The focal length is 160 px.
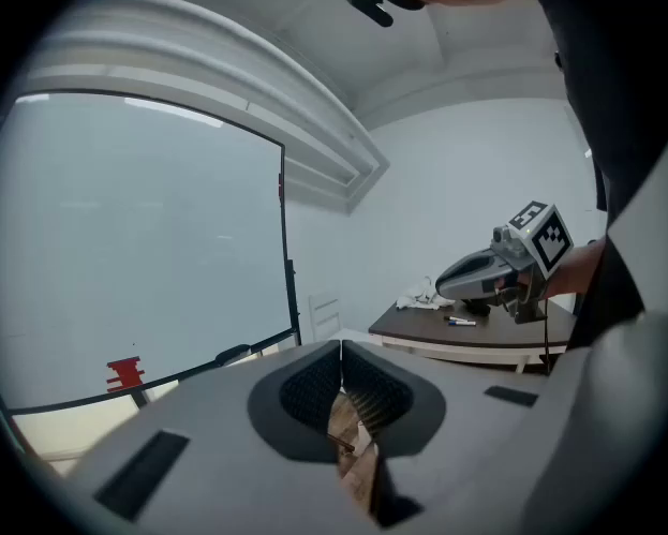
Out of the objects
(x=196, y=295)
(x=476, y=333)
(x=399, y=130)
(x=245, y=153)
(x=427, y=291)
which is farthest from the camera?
(x=399, y=130)

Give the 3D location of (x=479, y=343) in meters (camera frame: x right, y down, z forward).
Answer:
(0.624, 0.334, 0.515)

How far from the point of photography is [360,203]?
1.646 m

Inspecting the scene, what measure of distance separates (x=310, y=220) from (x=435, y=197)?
3.694 ft

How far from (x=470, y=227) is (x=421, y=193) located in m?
0.521

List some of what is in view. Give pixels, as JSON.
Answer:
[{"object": "whiteboard", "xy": [140, 238]}, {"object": "red eraser", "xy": [124, 373]}]

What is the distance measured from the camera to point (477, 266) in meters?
0.206

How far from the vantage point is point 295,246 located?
117.9 centimetres

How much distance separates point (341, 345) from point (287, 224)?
1145 mm

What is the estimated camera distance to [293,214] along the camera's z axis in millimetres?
1176

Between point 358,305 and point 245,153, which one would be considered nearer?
point 245,153

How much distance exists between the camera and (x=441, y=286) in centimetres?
20.7

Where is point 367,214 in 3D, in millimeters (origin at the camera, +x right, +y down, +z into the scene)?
(345, -548, 1612)

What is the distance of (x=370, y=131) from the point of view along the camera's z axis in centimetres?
145.7

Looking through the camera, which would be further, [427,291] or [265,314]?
[427,291]

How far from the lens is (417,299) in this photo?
1.094m

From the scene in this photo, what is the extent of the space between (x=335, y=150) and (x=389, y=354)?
148.5 cm

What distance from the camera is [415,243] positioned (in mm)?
1370
